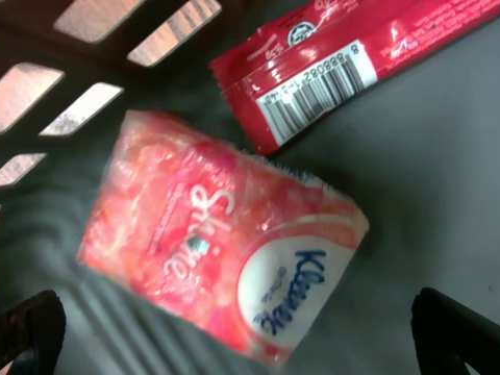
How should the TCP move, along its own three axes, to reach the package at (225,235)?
Go 3 mm to the left, 20 mm up and 6 mm forward.

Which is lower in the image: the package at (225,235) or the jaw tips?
In the image, the jaw tips appear lower than the package at (225,235).

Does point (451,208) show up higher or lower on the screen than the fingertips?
Point (451,208) is higher in the image.

